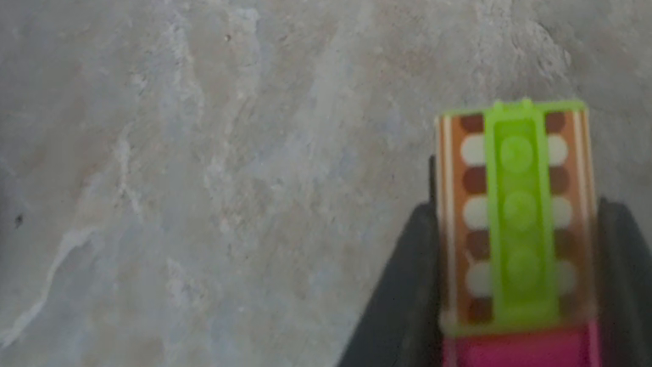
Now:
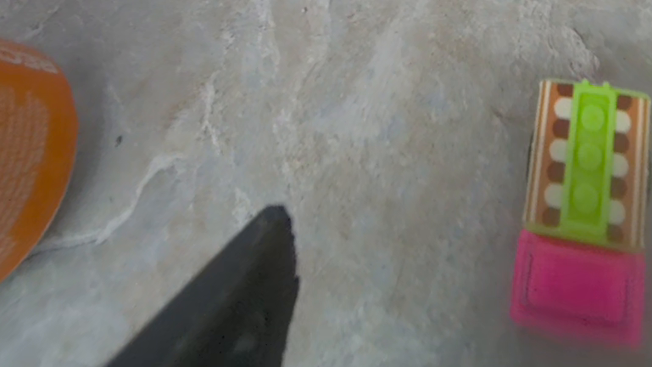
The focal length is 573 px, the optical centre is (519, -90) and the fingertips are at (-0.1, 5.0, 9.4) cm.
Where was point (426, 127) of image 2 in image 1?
[383, 156]
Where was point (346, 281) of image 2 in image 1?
[308, 347]
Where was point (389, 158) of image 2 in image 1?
[344, 197]
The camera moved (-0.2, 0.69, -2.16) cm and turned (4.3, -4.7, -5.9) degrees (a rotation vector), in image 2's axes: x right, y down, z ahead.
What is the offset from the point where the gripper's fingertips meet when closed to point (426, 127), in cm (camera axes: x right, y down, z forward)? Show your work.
In image 1: (383, 156)
Lens distortion: small
With the camera's turn undone = (383, 156) rotated by (-4.3, 4.7, 5.9) degrees = (401, 190)
Disparity in y = 190 - 127 = 63 px
Pixels from centre = 190 - (-90) = 280 px
Depth = (focal length × move down - pixels from centre × move ahead) / disparity = (573 × 0.69 - 280 × (-2.16)) / 63 = (395.37 - (-604.8)) / 63 = 1000.17 / 63 = 15.9 cm
Right of the camera ≈ -2.6 cm
Down from the camera ≈ 5.6 cm
Offset = (right, down, depth) - fingertips = (-2.6, 5.6, 15.9) - (-0.1, 5.0, 9.4) = (-2.5, 0.6, 6.5) cm
Would closing now pinch that exact spot? no
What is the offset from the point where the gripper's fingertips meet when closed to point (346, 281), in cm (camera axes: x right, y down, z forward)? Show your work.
In image 1: (308, 347)
Lens distortion: small
With the camera's turn undone = (308, 347) rotated by (-4.3, 4.7, 5.9) degrees = (302, 381)
Disparity in y = 381 - 281 = 100 px
Pixels from centre = 381 - (-90) = 471 px
Depth = (focal length × move down - pixels from centre × move ahead) / disparity = (573 × 0.69 - 471 × (-2.16)) / 100 = (395.37 - (-1017.36)) / 100 = 1412.73 / 100 = 14.1 cm
Right of the camera ≈ -4.3 cm
Down from the camera ≈ 8.5 cm
Offset = (right, down, depth) - fingertips = (-4.3, 8.5, 14.1) - (-0.1, 5.0, 9.4) = (-4.2, 3.5, 4.7) cm
Would closing now pinch that exact spot? no
